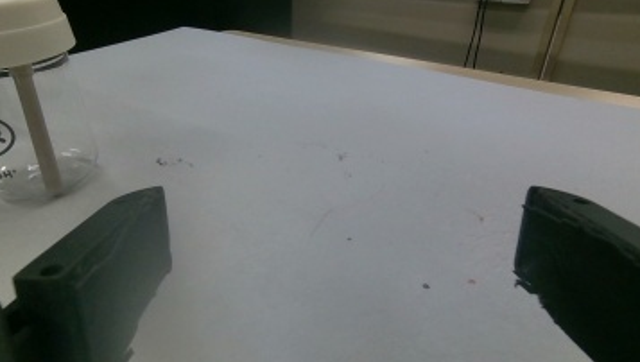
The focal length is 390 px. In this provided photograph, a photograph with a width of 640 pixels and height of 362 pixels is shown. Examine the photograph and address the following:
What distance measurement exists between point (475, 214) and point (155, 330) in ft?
0.585

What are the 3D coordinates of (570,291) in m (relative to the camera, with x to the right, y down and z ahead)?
(0.047, 0.021, 0.074)

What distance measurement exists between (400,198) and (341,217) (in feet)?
0.136

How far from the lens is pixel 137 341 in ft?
0.522

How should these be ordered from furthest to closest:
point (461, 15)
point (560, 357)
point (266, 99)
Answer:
point (461, 15), point (266, 99), point (560, 357)

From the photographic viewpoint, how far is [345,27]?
64.23 inches

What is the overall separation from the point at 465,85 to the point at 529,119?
88 mm

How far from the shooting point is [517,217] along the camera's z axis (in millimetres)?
224

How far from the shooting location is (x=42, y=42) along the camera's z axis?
0.203m

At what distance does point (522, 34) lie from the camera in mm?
1338

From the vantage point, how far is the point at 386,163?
275 mm

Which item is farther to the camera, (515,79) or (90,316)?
(515,79)

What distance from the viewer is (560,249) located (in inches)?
2.97

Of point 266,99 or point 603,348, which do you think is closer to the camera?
point 603,348

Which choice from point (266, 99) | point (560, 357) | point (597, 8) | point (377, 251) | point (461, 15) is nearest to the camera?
point (560, 357)

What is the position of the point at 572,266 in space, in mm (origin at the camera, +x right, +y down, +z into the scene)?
(47, 16, 73)

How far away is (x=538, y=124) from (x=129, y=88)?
39.6 centimetres

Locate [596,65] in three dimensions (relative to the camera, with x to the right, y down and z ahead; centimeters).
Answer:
(89.0, -37.4, 127.2)

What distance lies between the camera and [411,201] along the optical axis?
23.8cm

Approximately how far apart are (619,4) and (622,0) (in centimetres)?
1.1

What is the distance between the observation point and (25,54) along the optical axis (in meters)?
0.198

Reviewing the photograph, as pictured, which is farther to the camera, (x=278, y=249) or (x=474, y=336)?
(x=278, y=249)

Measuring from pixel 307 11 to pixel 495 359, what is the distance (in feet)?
5.671
